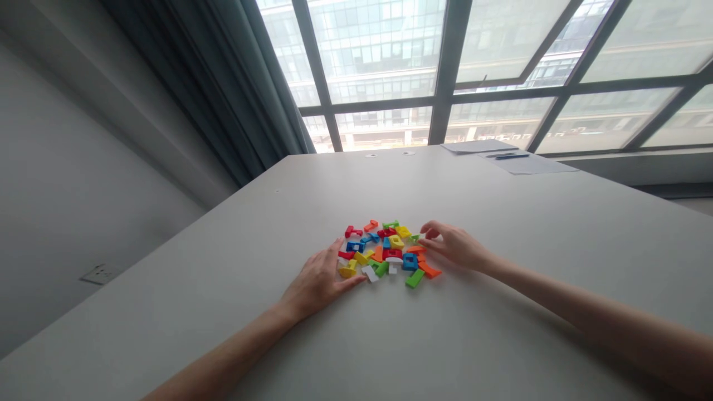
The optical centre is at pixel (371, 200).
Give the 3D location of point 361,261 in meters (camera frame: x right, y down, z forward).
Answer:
(-0.018, 0.151, 0.325)

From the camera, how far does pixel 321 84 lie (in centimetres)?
111.0

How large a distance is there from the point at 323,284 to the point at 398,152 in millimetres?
867

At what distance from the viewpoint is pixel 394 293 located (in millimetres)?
270

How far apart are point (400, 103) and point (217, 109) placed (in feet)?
3.828

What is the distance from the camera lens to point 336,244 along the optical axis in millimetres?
318

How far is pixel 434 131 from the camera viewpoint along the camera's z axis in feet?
4.288

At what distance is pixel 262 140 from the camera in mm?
1135

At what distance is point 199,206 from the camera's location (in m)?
1.321

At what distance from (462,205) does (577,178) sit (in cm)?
37.1

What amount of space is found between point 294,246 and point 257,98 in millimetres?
1111

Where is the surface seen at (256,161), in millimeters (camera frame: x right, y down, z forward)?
(-798, -358, 1219)

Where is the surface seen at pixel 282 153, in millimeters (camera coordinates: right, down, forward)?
(-636, -444, 1251)

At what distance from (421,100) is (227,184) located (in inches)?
62.68

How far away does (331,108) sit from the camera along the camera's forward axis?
1.211 meters

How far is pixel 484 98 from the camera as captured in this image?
1148mm

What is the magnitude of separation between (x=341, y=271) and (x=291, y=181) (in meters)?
0.547

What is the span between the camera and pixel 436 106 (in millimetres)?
1185
